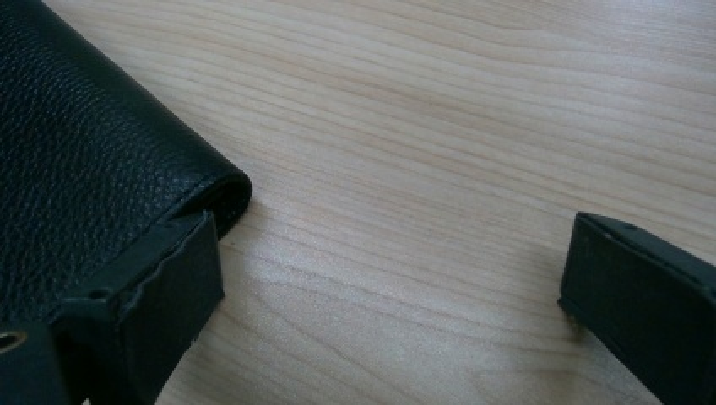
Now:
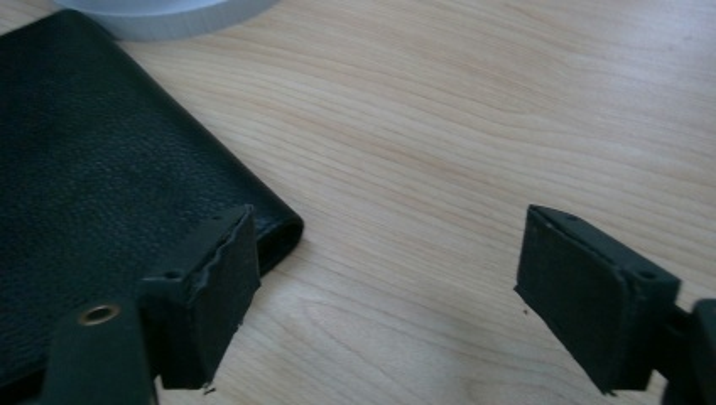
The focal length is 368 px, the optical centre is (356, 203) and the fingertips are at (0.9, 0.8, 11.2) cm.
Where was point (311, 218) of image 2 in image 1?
[264, 175]
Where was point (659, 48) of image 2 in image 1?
out of view
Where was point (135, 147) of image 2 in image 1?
[15, 94]
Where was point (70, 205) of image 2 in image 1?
out of view
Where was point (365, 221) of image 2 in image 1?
[334, 175]
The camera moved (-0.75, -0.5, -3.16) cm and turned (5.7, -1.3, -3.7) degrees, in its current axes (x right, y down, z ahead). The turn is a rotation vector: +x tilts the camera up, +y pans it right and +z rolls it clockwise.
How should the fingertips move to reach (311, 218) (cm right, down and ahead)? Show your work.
Same point in image 1: (264, 175)
Lens distortion: small
With the camera's turn undone = (264, 175) rotated by (-5.7, 1.3, 3.7) degrees = (274, 206)
Parallax in x = 274 - 311 = -37 px
Pixels from centre = 274 - 356 = -82 px
Depth = (focal length * move right - pixels from centre * move ahead) / parallax = (368 * (-0.75) - (-82) * (-3.16)) / (-37) = (-276 - 259.12) / (-37) = -535.12 / (-37) = 14.5 cm
Right of the camera = (x - centre x) * depth / focal length = (311 - 356) * 14.5 / 368 = -1.8 cm
Down from the camera = (y - centre y) * depth / focal length = (218 - 203) * 14.5 / 368 = 0.6 cm
Offset = (right, down, depth) - fingertips = (-1.8, 0.6, 14.5) - (0.9, 0.8, 11.2) = (-2.7, -0.2, 3.3) cm
Between the fingers? no
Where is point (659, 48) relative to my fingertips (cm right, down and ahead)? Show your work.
Same point in image 1: out of view, so can't triangulate
Depth by eye ≈ 20.9 cm
Right of the camera ≈ 17.4 cm
Down from the camera ≈ -8.9 cm
Offset = (right, down, depth) - fingertips = (17.4, -8.9, 20.9) - (0.9, 0.8, 11.2) = (16.5, -9.7, 9.7) cm
Between the fingers? no
